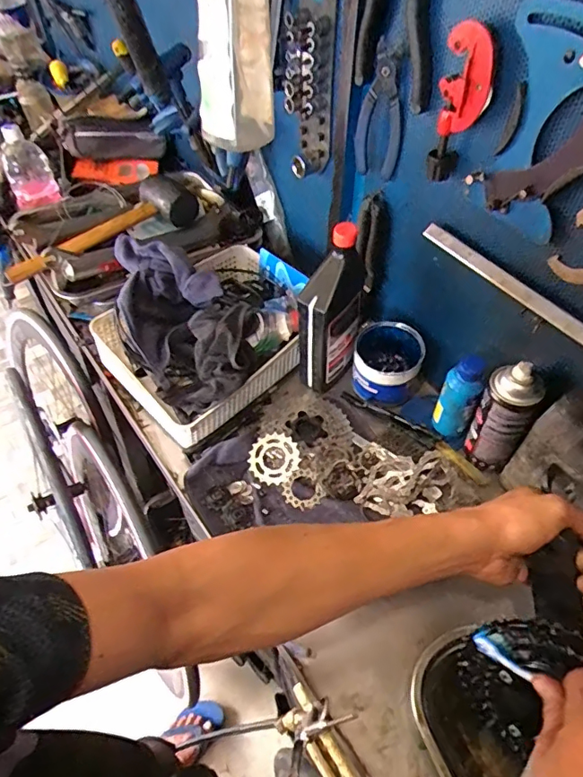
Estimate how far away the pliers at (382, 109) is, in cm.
63.4
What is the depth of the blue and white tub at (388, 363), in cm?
77.6
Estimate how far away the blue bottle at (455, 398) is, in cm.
68.5
